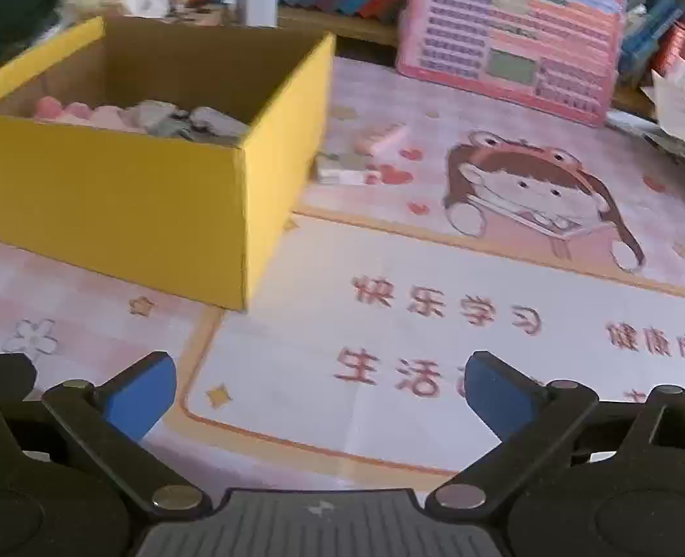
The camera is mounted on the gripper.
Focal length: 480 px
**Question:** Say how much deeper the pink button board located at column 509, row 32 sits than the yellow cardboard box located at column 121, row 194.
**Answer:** My estimate is 334 millimeters.

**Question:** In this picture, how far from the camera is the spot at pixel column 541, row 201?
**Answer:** Looks like 446 millimeters.

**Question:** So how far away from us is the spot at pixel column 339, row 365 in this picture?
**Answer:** The camera is 286 millimeters from the spot at pixel column 339, row 365.

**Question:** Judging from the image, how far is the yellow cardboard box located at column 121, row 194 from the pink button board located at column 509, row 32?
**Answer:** It's about 573 millimeters.

